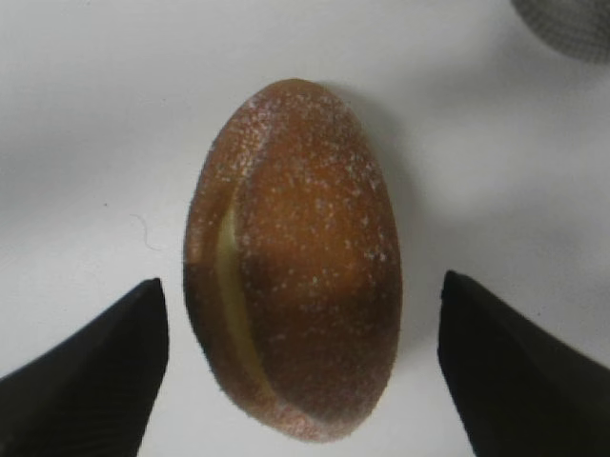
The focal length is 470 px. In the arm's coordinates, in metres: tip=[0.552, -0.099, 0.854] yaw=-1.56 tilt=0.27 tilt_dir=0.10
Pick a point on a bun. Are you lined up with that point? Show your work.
Bun: pixel (296, 258)
Going straight down, the gripper lands at: (302, 309)
Offset right in the image ≈ -0.002 m
Offset up in the image ≈ 0.014 m
Image right, in the arm's axes = (cos(yaw), sin(yaw)) = (cos(-1.56), sin(-1.56)) = (0.011, -1.000)
Image up, in the arm's axes = (-sin(yaw), cos(yaw)) = (1.000, 0.011)
Move = offset right × image right + offset up × image up = -0.002 × (0.011, -1.000) + 0.014 × (1.000, 0.011) = (0.014, 0.002) m
Target = tip + move = (0.552, -0.099) + (0.014, 0.002) = (0.566, -0.097) m
Length of the move = √(0.014² + 0.002²) = 0.014 m
Lined up (within 0.02 m)? 0.014 < 0.02, so yes
